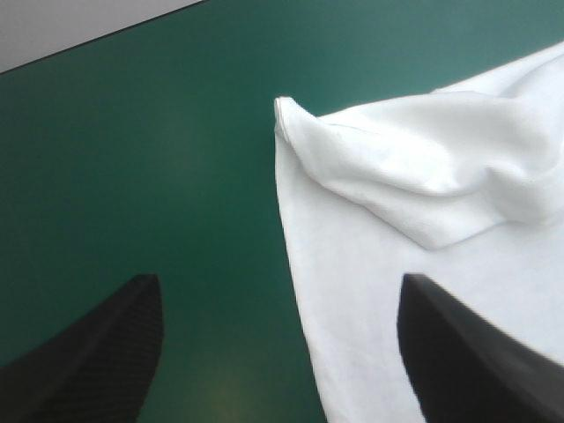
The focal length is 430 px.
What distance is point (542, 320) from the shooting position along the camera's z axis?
9.47 inches

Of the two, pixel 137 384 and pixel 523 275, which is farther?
pixel 523 275

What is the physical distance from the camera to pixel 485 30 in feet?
0.903

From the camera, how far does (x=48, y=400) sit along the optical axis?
0.065m

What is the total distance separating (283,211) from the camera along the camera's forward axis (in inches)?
11.39

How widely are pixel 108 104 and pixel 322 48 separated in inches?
6.72

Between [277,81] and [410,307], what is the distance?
227 mm

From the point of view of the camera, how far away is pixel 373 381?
25.7cm

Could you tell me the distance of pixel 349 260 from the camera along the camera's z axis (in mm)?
273

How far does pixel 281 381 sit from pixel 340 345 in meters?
0.043

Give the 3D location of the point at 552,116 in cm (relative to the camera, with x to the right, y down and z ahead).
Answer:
(15.4, -4.1, 24.8)

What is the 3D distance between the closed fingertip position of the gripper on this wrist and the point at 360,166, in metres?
0.164

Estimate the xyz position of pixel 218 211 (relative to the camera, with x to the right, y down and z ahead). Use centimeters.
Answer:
(-4.1, 1.5, 30.2)

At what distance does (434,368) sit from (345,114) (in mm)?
211

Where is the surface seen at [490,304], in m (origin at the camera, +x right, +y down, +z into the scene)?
(0.120, 0.065, 0.248)

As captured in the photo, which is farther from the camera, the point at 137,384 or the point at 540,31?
the point at 540,31

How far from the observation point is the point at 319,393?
0.263m

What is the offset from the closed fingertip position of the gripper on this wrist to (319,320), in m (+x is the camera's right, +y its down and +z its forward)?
(0.024, 0.050, 0.151)

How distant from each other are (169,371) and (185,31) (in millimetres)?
246

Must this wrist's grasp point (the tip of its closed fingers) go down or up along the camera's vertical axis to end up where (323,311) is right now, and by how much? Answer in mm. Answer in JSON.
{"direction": "down", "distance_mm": 44}

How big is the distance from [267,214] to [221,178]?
4.3 centimetres

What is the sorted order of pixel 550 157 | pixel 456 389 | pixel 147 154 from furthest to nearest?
pixel 147 154 → pixel 550 157 → pixel 456 389

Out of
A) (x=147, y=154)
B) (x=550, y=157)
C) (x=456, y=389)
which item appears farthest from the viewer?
(x=147, y=154)

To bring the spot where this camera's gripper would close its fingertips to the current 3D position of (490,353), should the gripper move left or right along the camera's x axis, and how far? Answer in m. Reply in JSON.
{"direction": "right", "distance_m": 0.036}

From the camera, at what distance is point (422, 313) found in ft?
0.332

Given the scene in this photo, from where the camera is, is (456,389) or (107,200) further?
(107,200)

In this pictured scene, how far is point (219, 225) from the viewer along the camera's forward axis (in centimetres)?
30.0
